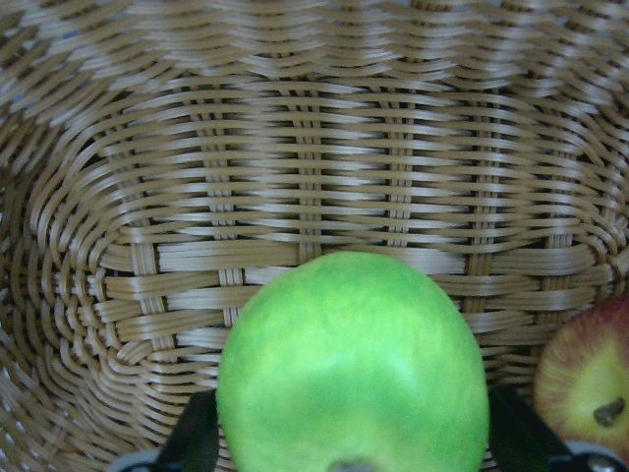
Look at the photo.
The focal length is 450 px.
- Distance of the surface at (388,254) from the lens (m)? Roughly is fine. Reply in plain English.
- Maybe 0.18 meters.
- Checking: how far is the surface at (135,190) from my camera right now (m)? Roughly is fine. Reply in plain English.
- It's roughly 0.17 meters from the lens.
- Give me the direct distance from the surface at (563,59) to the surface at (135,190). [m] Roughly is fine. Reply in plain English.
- Approximately 0.16 meters.
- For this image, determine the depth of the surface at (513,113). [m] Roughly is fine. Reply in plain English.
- 0.17 meters or so.
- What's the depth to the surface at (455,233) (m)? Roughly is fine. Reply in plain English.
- The depth is 0.18 meters.
